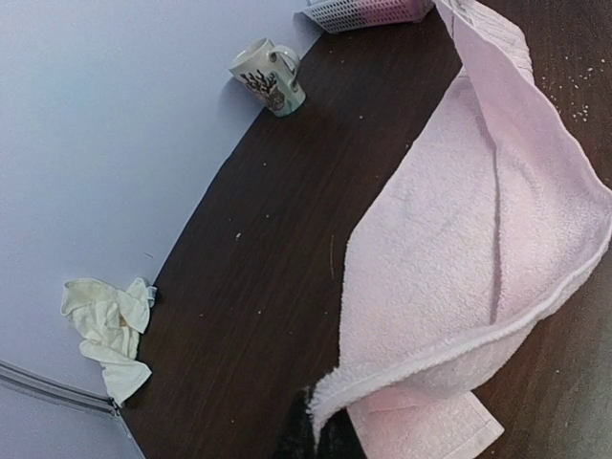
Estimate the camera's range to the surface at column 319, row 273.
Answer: 0.348 meters
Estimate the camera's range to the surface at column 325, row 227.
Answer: 0.379 meters
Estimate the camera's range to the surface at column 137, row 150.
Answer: 0.486 meters
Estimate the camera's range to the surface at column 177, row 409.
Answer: 0.357 meters
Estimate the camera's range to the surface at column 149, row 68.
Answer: 0.466 meters
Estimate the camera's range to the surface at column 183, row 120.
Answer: 0.538 meters
